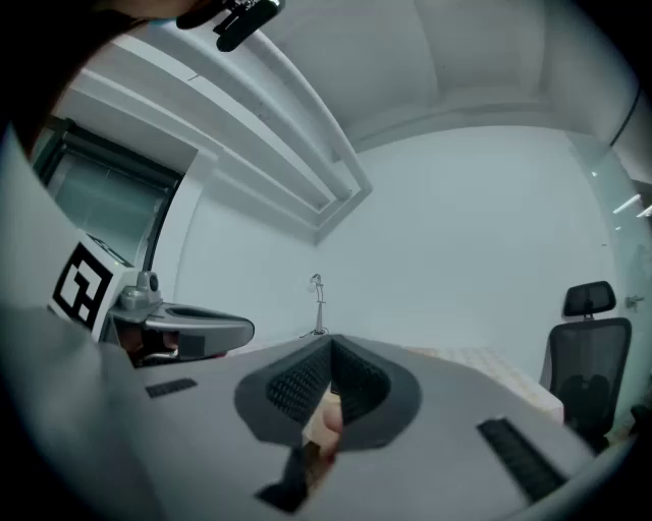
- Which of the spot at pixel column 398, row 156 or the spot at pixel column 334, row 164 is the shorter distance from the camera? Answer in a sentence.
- It looks like the spot at pixel column 398, row 156 is nearer.
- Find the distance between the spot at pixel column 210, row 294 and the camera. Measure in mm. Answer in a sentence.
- Its depth is about 638 millimetres.
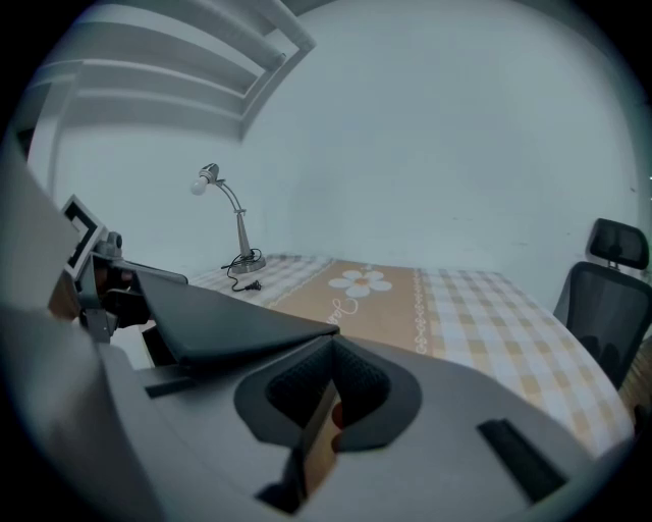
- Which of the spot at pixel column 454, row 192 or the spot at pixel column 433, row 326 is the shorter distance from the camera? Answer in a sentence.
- It looks like the spot at pixel column 433, row 326 is nearer.
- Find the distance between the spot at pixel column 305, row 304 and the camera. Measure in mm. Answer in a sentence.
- Its depth is about 338 millimetres.
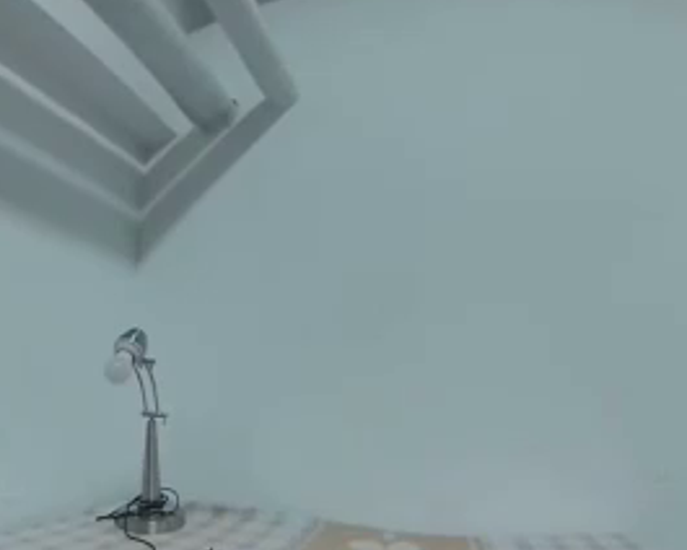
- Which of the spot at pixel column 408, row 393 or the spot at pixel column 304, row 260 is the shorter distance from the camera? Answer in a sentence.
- It looks like the spot at pixel column 408, row 393 is nearer.
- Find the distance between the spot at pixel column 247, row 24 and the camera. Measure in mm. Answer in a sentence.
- Its depth is about 904 millimetres.
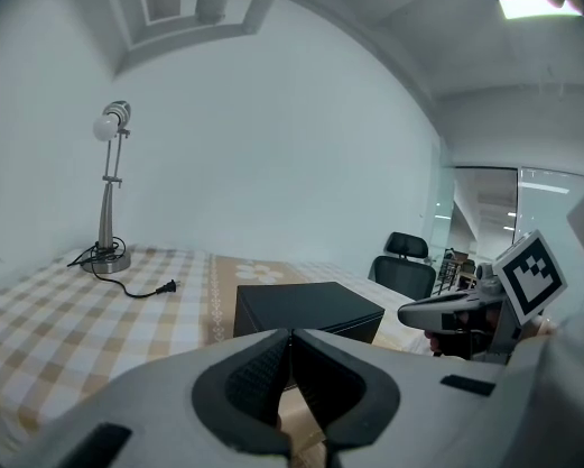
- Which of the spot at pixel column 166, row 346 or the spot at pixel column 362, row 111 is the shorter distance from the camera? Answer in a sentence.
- It looks like the spot at pixel column 166, row 346 is nearer.
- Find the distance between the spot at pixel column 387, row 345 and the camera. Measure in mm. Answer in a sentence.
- Its depth is about 280 millimetres.
